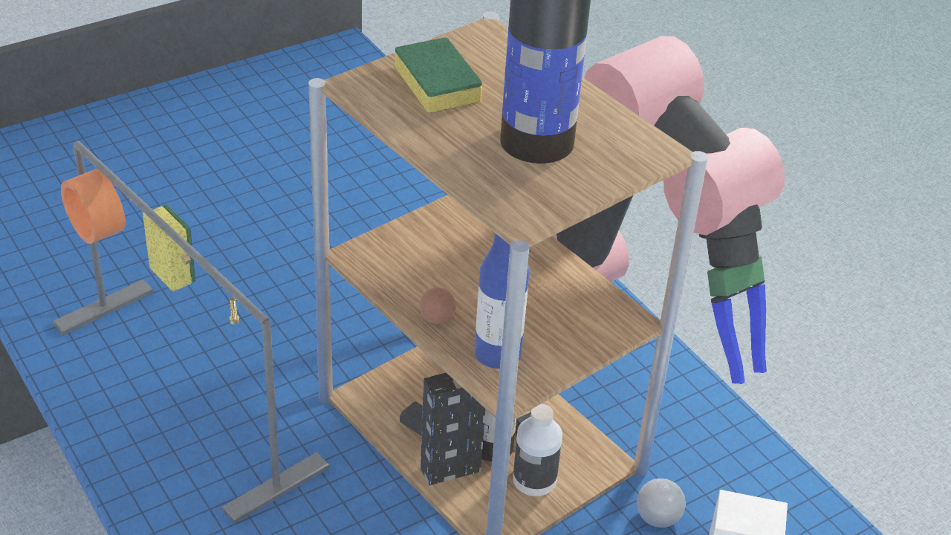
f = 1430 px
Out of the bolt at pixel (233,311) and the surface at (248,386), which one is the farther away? The surface at (248,386)
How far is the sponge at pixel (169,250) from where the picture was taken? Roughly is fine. 6 feet
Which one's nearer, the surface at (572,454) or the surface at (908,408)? The surface at (572,454)
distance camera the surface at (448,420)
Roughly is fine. 6 feet
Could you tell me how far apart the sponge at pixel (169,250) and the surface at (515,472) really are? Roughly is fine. 2 feet
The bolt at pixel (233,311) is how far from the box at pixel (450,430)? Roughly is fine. 1 foot
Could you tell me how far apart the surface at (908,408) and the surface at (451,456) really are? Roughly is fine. 5 feet
